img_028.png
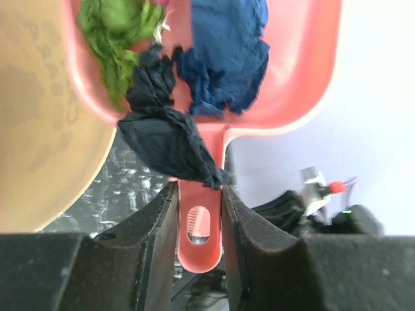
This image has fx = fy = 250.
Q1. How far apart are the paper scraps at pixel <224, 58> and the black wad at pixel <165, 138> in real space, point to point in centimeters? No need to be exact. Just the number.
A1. 6

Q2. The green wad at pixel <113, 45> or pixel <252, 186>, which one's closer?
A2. green wad at pixel <113, 45>

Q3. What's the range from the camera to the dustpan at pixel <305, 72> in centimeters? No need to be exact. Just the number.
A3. 14

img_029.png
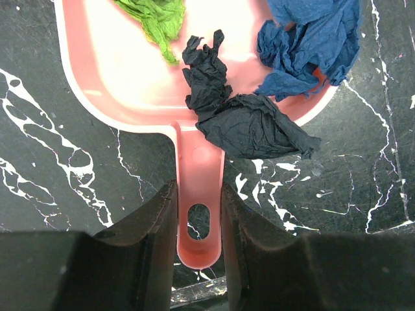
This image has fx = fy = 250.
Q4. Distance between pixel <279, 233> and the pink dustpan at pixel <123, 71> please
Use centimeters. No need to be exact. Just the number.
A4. 13

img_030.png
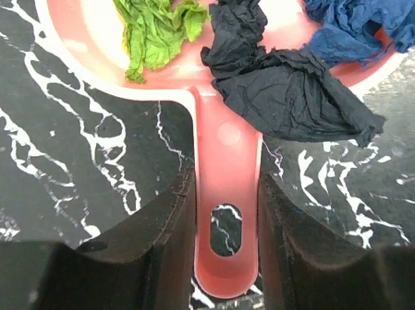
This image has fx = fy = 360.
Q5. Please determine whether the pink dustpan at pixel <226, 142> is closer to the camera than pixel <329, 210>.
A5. Yes

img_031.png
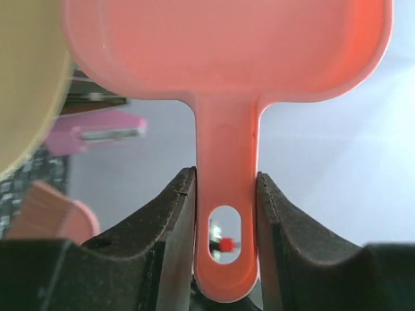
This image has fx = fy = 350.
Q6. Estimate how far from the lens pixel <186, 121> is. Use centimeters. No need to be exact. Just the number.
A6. 94

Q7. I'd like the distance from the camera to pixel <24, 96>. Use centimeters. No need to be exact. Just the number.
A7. 21

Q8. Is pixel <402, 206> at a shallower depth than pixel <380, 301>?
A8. No

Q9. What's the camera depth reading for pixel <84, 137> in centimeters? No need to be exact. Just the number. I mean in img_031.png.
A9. 77

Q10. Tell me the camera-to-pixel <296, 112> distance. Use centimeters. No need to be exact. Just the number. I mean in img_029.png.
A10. 13

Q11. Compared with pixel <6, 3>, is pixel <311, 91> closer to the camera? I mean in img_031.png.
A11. Yes

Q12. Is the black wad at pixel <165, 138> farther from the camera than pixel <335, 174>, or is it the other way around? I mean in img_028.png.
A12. pixel <335, 174>

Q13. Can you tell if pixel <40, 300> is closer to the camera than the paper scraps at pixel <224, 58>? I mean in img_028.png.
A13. Yes

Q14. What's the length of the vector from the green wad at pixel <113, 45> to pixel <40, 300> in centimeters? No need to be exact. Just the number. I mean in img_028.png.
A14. 14

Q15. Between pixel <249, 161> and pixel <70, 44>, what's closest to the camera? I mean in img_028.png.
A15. pixel <70, 44>

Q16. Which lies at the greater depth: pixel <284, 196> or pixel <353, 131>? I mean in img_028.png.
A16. pixel <353, 131>

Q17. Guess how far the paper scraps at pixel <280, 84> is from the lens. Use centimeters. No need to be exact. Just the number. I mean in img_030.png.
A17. 12

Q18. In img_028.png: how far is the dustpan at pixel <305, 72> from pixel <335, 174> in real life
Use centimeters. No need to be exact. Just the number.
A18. 73

